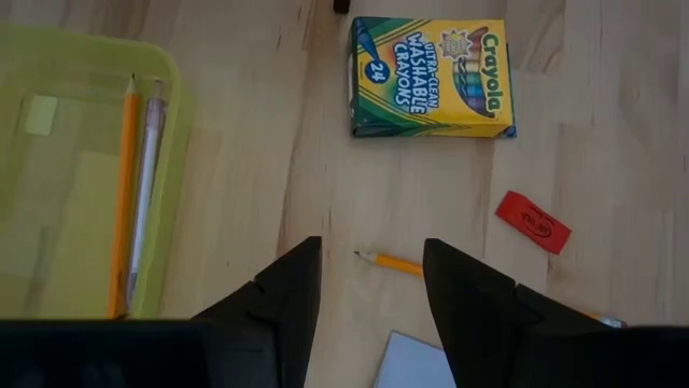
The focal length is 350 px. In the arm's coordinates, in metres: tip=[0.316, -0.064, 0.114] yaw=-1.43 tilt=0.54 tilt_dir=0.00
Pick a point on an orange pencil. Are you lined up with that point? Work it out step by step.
Orange pencil: at (390, 262)
Spot straight below the gripper: (348, 260)
Error right in the image ≈ 0.026 m
Error up in the image ≈ -0.001 m
Image right, in the arm's axes = (cos(yaw), sin(yaw)) = (cos(-1.43), sin(-1.43)) = (0.140, -0.990)
Image up, in the arm's axes = (-sin(yaw), cos(yaw)) = (0.990, 0.140)
Move = error right × image right + error up × image up = 0.026 × (0.140, -0.990) + (-0.001) × (0.990, 0.140) = (0.003, -0.026) m
Target = tip + move = (0.316, -0.064) + (0.003, -0.026) = (0.319, -0.090) m
Length of the move = √(0.003² + (-0.026)²) = 0.026 m
Lined up (within 0.02 m)? 0.026 ≥ 0.02, so no
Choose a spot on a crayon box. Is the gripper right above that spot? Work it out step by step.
Crayon box: at (432, 79)
Spot straight below the gripper: (348, 260)
Error right in the image ≈ 0.051 m
Error up in the image ≈ 0.114 m
Image right, in the arm's axes = (cos(yaw), sin(yaw)) = (cos(-1.43), sin(-1.43)) = (0.140, -0.990)
Image up, in the arm's axes = (-sin(yaw), cos(yaw)) = (0.990, 0.140)
Move = error right × image right + error up × image up = 0.051 × (0.140, -0.990) + 0.114 × (0.990, 0.140) = (0.120, -0.035) m
Target = tip + move = (0.316, -0.064) + (0.120, -0.035) = (0.436, -0.099) m
Length of the move = √(0.120² + (-0.035)²) = 0.125 m
Lined up (within 0.02 m)? 0.125 ≥ 0.02, so no
